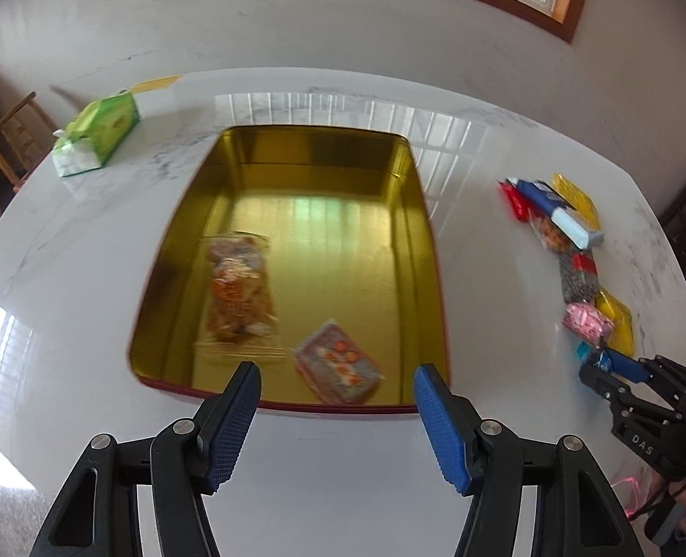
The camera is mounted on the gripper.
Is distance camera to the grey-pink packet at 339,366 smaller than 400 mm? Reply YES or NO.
YES

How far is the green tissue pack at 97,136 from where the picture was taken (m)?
about 0.264 m

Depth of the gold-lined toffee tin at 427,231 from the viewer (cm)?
about 19.7 cm

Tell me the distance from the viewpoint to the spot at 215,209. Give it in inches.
about 9.7 in

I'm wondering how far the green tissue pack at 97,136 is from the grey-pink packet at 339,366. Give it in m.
about 0.413 m

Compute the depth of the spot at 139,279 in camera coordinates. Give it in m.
about 0.211 m

